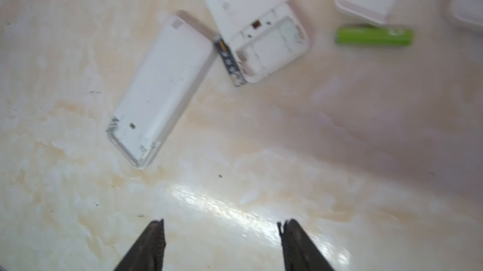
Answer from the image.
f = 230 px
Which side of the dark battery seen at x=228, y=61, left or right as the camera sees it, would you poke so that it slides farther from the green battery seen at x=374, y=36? right
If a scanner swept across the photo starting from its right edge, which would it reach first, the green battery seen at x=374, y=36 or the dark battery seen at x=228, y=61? the green battery
